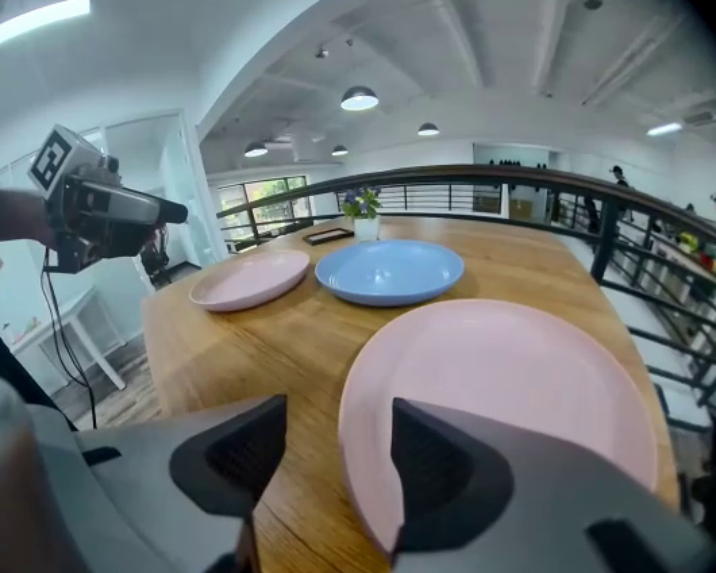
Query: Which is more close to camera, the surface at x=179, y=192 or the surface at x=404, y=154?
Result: the surface at x=179, y=192
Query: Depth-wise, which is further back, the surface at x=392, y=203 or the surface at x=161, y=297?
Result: the surface at x=392, y=203
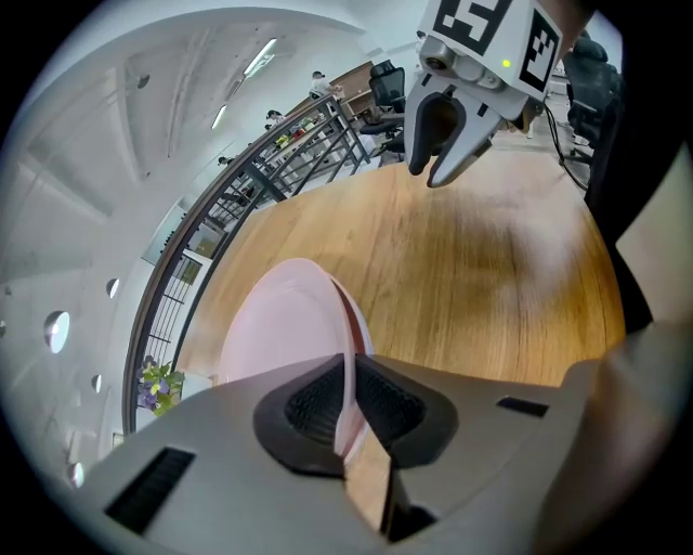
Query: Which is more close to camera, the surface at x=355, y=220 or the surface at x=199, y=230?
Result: the surface at x=355, y=220
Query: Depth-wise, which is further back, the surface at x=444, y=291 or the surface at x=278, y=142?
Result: the surface at x=278, y=142
